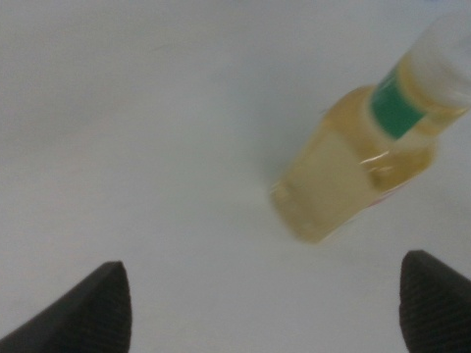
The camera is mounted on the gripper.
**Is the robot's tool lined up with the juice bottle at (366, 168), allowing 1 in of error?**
no

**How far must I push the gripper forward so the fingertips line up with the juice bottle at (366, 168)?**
approximately 14.3 cm

